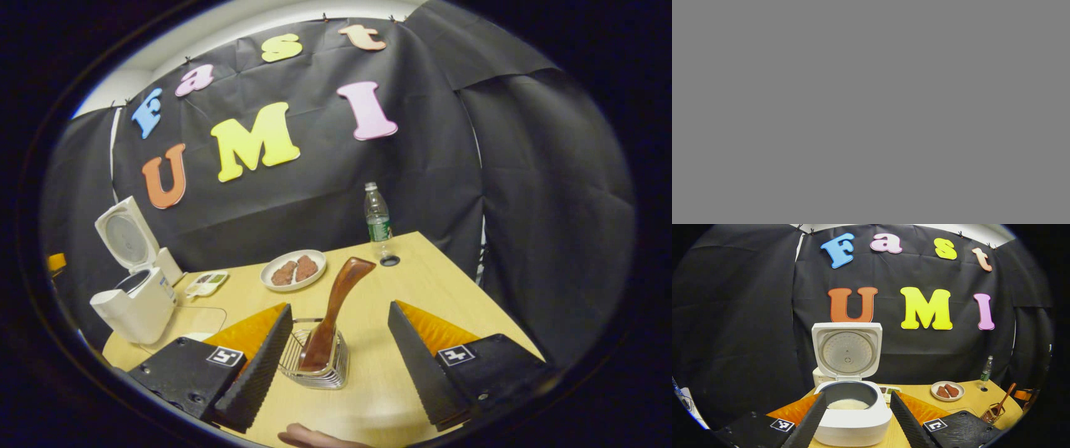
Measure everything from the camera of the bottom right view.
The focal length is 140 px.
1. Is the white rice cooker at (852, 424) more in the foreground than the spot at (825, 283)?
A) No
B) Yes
B
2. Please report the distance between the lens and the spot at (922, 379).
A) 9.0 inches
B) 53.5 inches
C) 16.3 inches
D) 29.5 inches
D
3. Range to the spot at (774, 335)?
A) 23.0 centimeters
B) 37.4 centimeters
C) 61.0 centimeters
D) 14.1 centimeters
C
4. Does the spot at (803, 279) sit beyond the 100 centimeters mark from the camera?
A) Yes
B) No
B
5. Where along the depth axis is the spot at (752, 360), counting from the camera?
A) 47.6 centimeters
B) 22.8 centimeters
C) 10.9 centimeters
A
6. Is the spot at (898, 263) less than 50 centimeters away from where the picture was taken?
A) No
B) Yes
A
